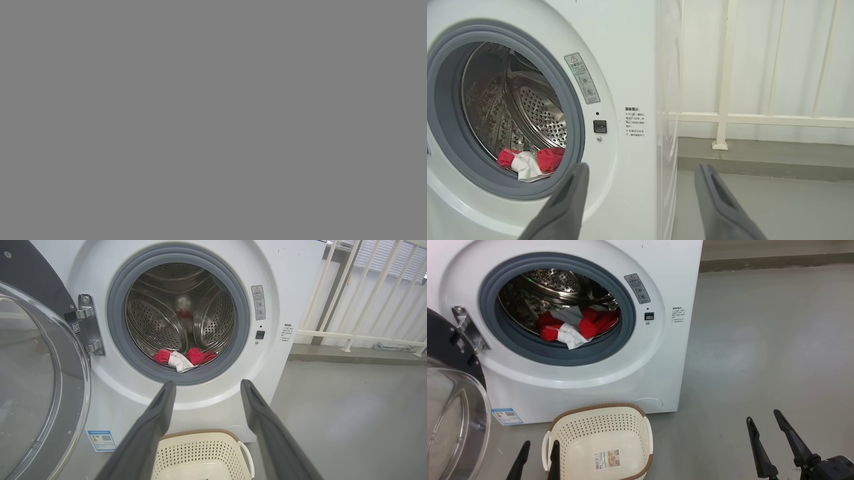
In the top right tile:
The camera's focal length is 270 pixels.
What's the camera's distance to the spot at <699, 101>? 1.236 m.
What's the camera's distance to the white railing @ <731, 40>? 1.082 m.
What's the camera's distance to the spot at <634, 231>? 0.460 m.
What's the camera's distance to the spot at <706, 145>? 1.260 m.
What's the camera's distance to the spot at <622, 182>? 0.434 m.
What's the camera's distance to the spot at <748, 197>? 1.007 m.
